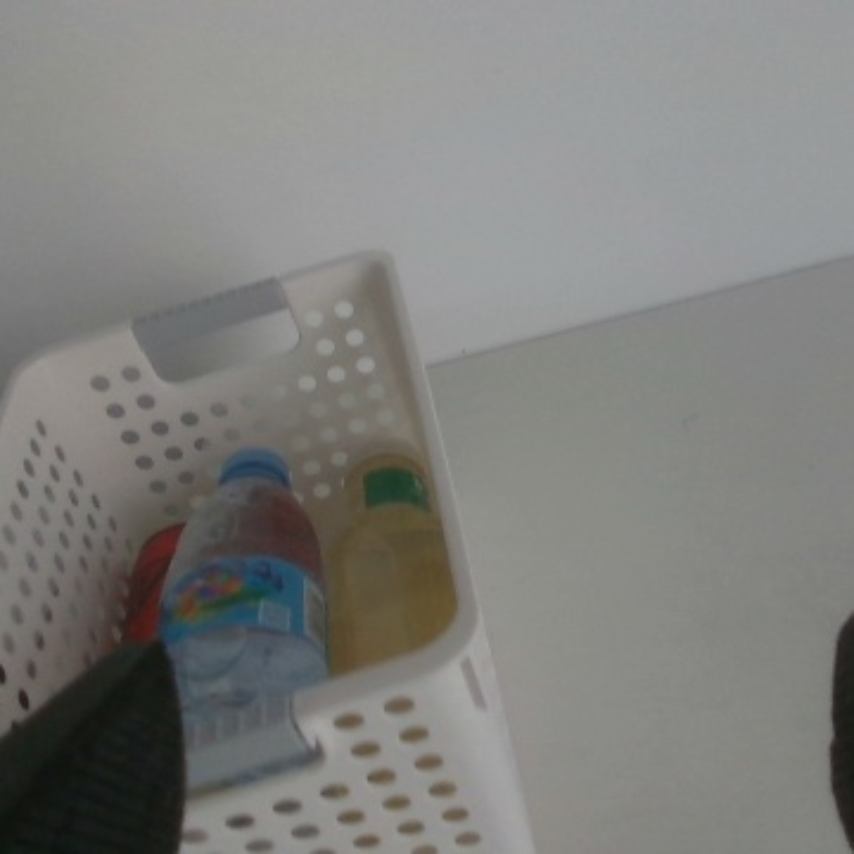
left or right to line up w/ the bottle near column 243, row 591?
left
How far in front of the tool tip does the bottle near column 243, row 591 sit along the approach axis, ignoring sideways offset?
Around 25.0 cm forward.
